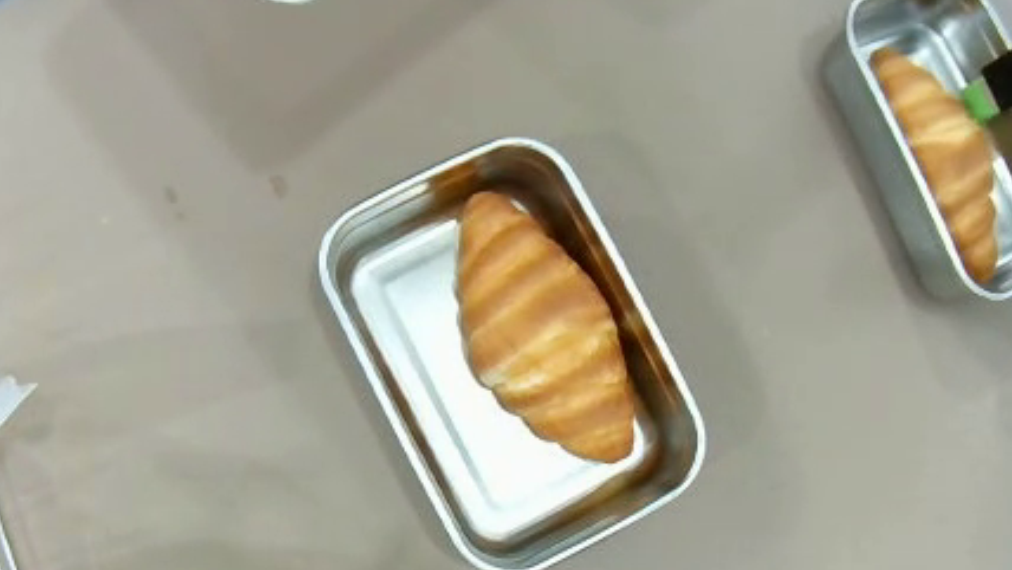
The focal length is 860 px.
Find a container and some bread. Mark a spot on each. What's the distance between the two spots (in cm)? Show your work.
Container: at (521, 502), depth ≈ 42.7 cm
Bread: at (535, 318), depth ≈ 39.0 cm
Offset in the image plane ≈ 9.0 cm
Depth offset = 42.7 − 39.0 = 3.7 cm
Straight-line distance = √(offset in the image plane² + depth offset²) = √(9.0² + 3.7²) = 9.7 cm
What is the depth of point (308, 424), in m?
0.432
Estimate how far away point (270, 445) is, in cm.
43.1
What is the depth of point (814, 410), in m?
0.432
